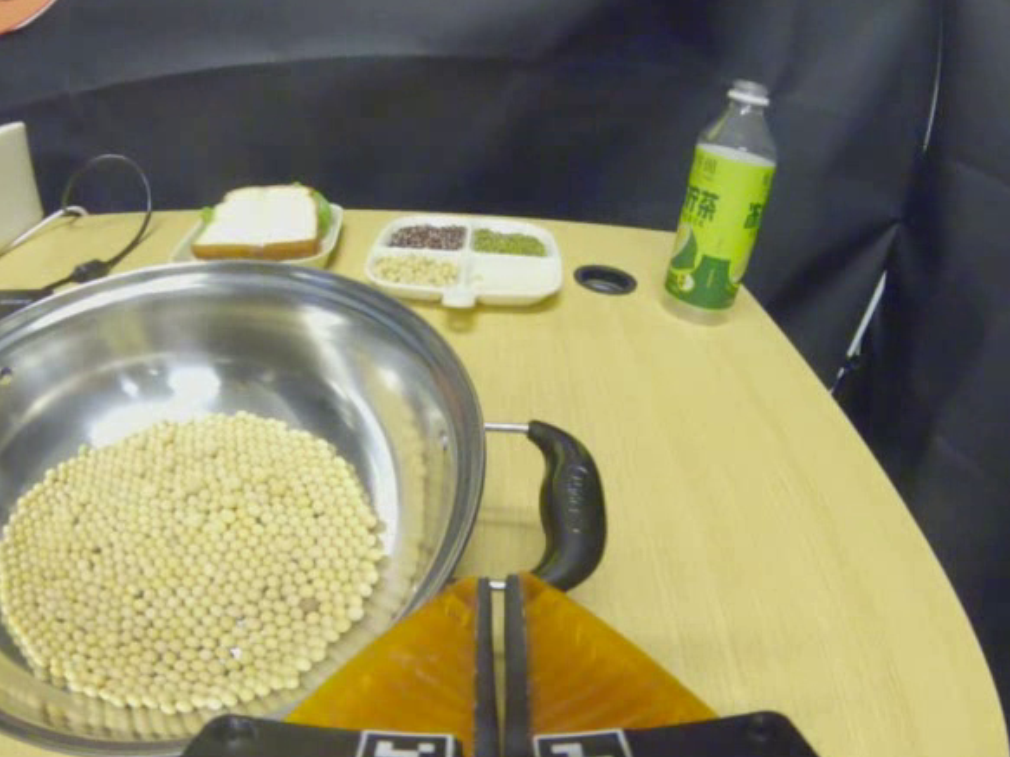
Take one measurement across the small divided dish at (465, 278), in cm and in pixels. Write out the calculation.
Physical span: about 16.6 cm
Opposite edges: (368, 257), (562, 267)
Span in the image = sqrt((562 - 368)^2 + (267 - 257)^2) = 194 px
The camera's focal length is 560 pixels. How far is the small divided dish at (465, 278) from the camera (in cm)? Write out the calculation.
Depth = focal length * physical span / span in the image = 560 * 16.6 / 194 = 47.9 cm
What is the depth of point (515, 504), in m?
0.26
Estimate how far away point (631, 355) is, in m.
0.38
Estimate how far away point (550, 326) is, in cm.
40.3
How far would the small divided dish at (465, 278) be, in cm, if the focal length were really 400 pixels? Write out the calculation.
Depth = focal length * physical span / span in the image = 400 * 16.6 / 194 = 34.2 cm
